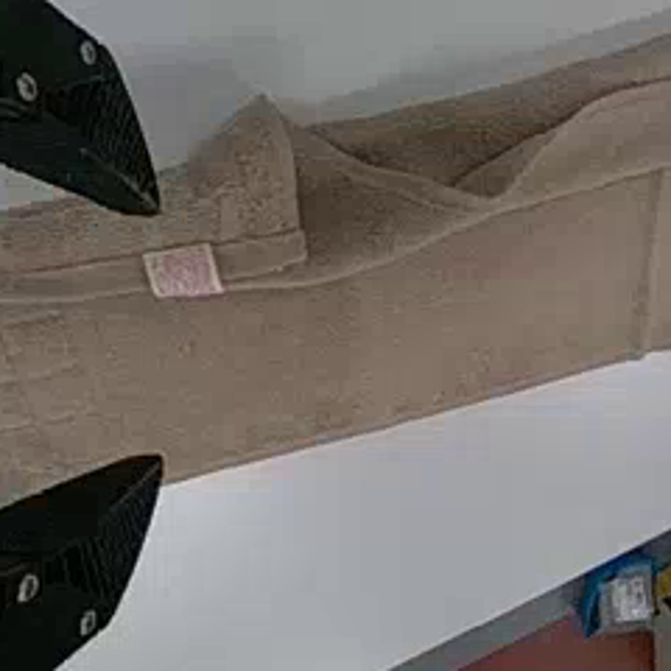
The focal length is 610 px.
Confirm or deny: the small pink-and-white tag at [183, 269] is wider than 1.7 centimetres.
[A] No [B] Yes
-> B
